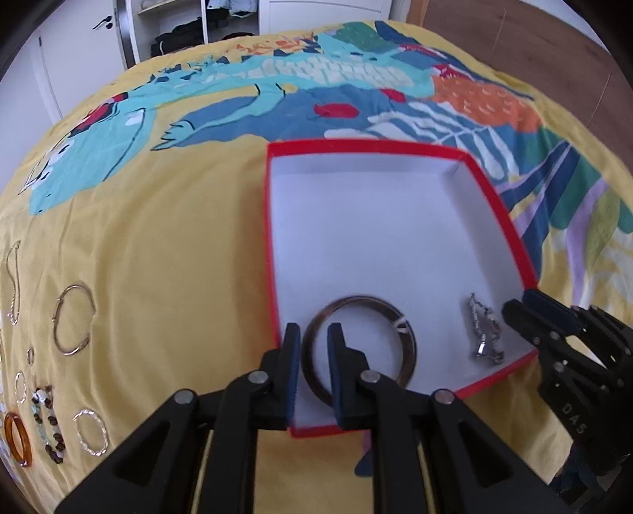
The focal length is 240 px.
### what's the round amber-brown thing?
a bangle or bracelet

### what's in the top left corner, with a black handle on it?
a white door

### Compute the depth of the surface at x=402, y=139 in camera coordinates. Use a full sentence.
The distance from the camera to the surface at x=402, y=139 is 0.247 m.

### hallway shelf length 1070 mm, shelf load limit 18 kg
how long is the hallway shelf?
1070 mm

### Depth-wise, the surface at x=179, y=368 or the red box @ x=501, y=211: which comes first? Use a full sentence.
Of the surface at x=179, y=368 and the red box @ x=501, y=211, the one in front from the camera's view is the surface at x=179, y=368.

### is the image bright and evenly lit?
No, it's fairly dim, with the gripper and the near part of the bed in shadow.

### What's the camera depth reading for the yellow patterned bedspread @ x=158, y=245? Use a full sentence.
From where the picture was taken, the yellow patterned bedspread @ x=158, y=245 is about 0.172 m away.

